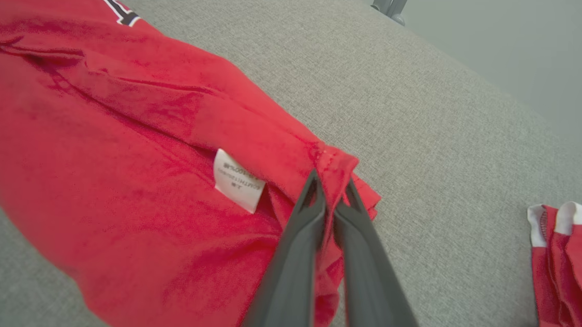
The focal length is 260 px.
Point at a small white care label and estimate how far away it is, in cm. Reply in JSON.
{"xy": [240, 186], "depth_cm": 13.1}
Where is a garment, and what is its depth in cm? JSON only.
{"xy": [120, 106], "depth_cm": 14.9}
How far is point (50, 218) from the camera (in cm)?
11.8
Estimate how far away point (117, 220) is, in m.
0.123
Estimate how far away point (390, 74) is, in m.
0.248
